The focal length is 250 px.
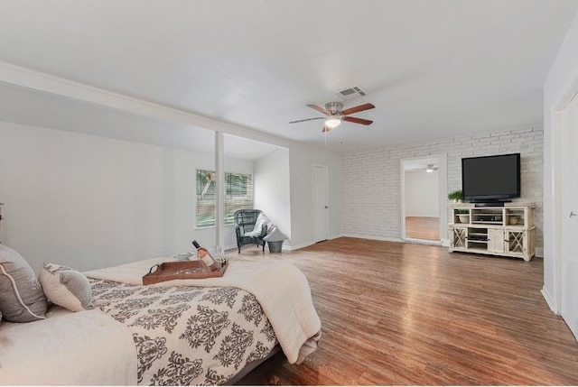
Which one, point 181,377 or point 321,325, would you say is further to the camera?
point 321,325

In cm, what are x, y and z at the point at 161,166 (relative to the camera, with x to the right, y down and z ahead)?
(-244, -52, 480)

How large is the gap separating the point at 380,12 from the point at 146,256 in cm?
485

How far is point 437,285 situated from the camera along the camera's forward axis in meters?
3.27

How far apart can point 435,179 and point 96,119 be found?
1283 cm

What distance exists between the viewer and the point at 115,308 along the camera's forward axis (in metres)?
1.37

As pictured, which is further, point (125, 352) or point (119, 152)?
point (119, 152)

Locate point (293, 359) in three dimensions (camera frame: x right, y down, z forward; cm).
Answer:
(3, 110, 166)

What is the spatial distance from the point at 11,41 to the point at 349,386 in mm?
3602

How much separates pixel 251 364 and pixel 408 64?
287 centimetres

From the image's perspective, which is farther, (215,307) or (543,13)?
(543,13)

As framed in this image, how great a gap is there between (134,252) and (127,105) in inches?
99.2

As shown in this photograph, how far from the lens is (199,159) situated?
5434mm

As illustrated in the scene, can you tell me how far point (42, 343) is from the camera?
101 cm

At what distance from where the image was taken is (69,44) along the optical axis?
209cm

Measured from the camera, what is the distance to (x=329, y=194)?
6.87m

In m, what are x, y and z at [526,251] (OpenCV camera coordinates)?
(4.05, 0.99, 4.30)

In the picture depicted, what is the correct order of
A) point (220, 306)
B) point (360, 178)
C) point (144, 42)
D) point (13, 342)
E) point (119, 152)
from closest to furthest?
point (13, 342) < point (220, 306) < point (144, 42) < point (119, 152) < point (360, 178)

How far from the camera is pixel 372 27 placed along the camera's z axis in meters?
1.94

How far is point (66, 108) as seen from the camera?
3246 millimetres

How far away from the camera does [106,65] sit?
7.91 ft

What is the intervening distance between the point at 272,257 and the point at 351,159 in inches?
150

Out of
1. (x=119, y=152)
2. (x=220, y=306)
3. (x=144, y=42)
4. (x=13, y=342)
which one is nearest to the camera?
(x=13, y=342)
